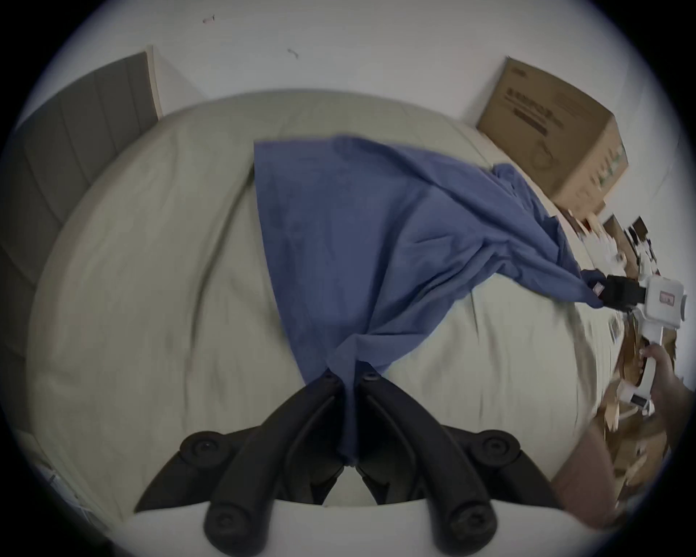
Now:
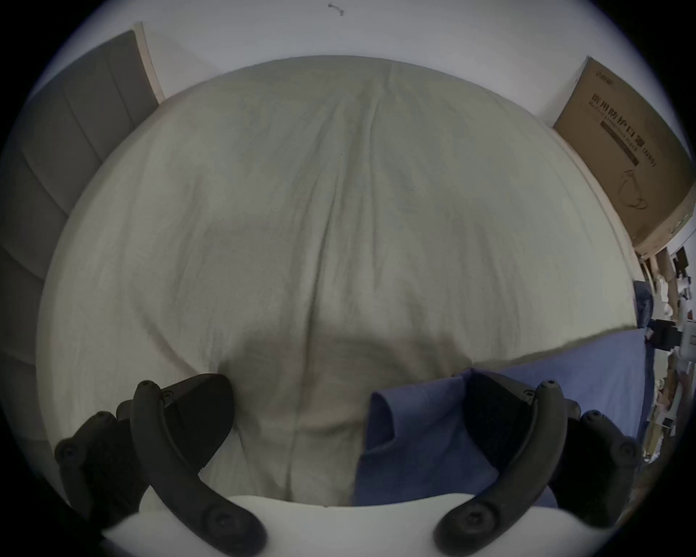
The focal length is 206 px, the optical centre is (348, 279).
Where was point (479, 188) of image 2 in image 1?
[330, 137]
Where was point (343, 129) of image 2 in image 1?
[279, 125]
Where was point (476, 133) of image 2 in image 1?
[346, 121]
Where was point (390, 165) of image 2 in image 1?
[293, 134]
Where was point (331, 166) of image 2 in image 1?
[271, 135]
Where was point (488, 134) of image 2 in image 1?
[356, 121]
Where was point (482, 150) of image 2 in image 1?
[343, 126]
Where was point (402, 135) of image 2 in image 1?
[302, 125]
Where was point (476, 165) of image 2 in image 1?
[333, 131]
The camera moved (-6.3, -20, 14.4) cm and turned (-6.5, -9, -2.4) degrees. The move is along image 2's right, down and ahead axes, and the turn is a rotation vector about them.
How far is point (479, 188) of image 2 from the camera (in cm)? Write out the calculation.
In image 1: (330, 137)
Lens distortion: too large to triangulate
Depth ≈ 10.8 cm
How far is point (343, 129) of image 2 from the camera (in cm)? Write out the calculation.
In image 1: (279, 125)
Lens distortion: too large to triangulate
Depth ≈ 12.0 cm
